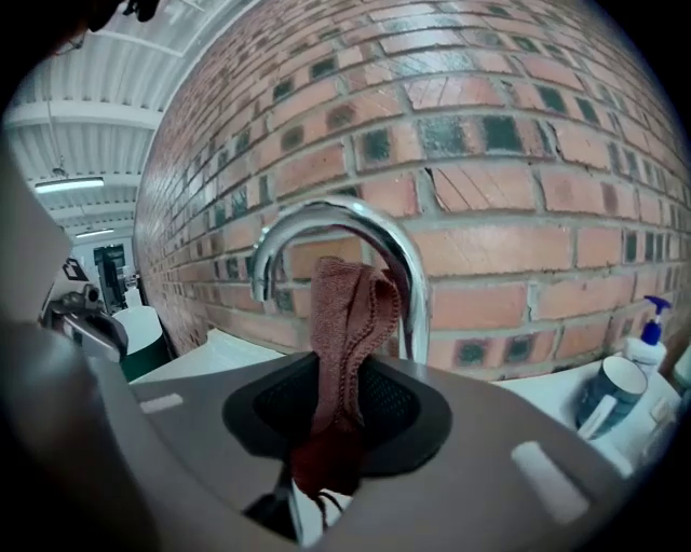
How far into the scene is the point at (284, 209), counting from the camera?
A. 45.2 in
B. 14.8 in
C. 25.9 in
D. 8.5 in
D.
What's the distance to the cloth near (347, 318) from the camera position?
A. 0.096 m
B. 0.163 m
A.
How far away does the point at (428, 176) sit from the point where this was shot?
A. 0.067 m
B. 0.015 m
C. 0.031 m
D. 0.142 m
D.
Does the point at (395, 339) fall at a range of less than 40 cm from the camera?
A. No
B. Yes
B.
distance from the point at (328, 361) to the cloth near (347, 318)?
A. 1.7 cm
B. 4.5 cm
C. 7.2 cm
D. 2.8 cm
D.
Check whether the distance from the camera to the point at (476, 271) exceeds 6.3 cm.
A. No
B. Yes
B.
